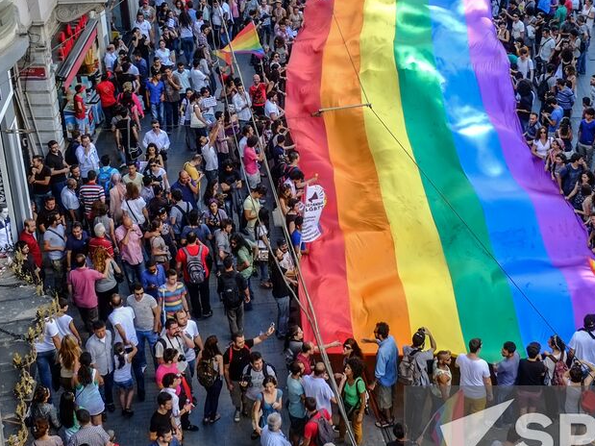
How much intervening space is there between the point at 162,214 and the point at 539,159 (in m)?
6.28

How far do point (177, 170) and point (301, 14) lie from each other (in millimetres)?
6038

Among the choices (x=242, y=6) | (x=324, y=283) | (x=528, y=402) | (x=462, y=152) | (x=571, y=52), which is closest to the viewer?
(x=528, y=402)

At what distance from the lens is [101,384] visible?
43.4ft

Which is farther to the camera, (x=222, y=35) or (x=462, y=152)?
(x=222, y=35)

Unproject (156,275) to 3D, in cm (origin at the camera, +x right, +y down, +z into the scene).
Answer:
(-188, 69, 1403)

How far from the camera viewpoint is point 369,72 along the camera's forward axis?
1993cm

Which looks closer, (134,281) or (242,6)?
(134,281)

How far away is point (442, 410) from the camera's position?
12019 mm

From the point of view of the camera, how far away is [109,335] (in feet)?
42.6

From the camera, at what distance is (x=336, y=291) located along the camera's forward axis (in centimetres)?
1445

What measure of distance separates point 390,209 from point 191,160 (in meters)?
5.22

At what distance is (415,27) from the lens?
2171cm

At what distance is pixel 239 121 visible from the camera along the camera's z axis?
63.7 ft

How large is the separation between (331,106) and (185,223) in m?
4.55

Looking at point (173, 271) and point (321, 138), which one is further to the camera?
point (321, 138)

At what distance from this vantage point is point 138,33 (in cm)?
2296

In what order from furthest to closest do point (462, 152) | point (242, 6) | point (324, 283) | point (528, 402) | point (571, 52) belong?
point (242, 6) → point (571, 52) → point (462, 152) → point (324, 283) → point (528, 402)

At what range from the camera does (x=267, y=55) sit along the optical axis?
75.5 ft

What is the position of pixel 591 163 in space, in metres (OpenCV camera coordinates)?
(5.20, -1.04, 18.01)

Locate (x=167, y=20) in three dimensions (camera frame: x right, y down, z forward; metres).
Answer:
(-3.06, -4.78, 24.27)

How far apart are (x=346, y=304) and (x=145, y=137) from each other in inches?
231

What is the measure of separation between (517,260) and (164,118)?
9447mm
